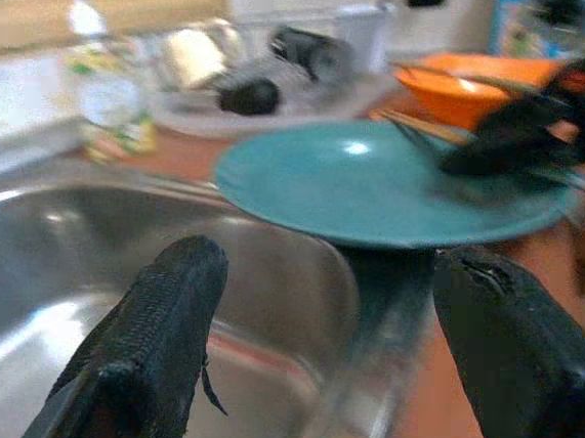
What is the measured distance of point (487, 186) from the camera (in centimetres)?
29.1

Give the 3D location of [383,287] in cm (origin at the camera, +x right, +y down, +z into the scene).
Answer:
(5.1, 3.8, 23.1)

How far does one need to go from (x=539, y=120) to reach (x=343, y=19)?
1.553 ft

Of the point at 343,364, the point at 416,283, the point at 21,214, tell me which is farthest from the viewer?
the point at 21,214

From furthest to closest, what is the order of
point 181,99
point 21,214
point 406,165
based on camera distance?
1. point 181,99
2. point 21,214
3. point 406,165

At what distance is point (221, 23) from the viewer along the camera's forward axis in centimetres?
55.6

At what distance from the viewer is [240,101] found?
1.564ft

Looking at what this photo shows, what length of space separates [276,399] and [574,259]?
0.234 metres

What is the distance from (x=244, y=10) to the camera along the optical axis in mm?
804

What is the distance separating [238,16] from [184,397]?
0.834 meters

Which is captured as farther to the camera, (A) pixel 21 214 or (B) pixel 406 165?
(A) pixel 21 214

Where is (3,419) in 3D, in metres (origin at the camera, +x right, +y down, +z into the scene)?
(-0.246, 0.171, 0.349)

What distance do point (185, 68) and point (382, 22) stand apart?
313 millimetres

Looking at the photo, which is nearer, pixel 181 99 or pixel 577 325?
pixel 577 325

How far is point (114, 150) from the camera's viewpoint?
0.455 meters

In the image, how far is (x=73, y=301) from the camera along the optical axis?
43.9cm

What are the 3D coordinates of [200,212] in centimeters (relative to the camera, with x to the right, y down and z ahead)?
(-7.9, -0.5, 35.6)

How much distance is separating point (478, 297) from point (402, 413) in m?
0.109

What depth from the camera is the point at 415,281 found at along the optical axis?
231mm

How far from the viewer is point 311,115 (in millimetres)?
505

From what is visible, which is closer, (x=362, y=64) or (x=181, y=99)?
(x=181, y=99)

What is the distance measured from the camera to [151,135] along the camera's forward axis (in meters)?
0.477

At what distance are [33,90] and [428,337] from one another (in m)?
0.510
